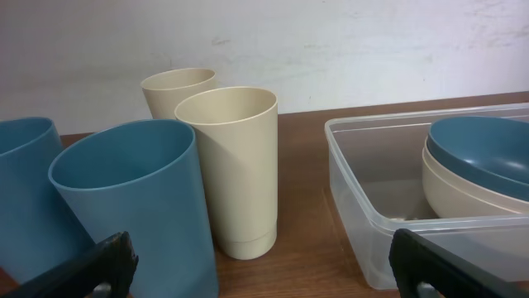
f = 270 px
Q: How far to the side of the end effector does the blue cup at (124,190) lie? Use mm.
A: left by 76 mm
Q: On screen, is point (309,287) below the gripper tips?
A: yes
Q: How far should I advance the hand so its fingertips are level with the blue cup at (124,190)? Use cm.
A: about 4.9 cm
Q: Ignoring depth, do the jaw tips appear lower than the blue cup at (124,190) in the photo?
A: yes
